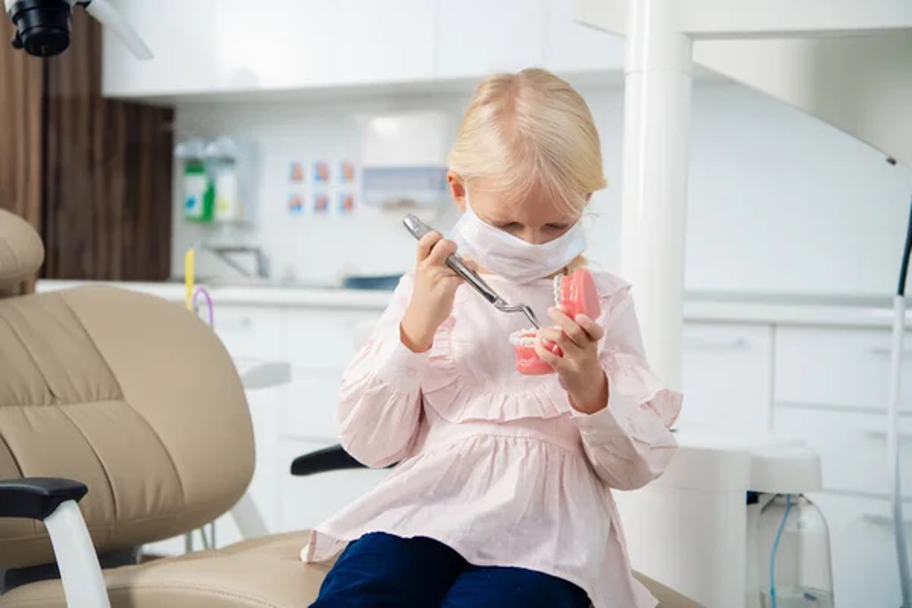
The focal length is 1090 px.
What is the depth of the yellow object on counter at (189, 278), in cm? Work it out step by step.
Edge pixels: (190, 247), (189, 309)
True span ≈ 11.4 cm
Span in the image = √((190 − 189)² + (309 − 247)²) = 62 px
Distance = focal length × true span / span in the image = 1090 × 11.4 / 62 = 200.4 cm
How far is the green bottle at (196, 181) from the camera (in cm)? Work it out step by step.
Edge pixels: (192, 138), (201, 223)
True span ≈ 29.3 cm
Span in the image = √((201 − 192)² + (223 − 138)²) = 85 px
Distance = focal length × true span / span in the image = 1090 × 29.3 / 85 = 375.7 cm
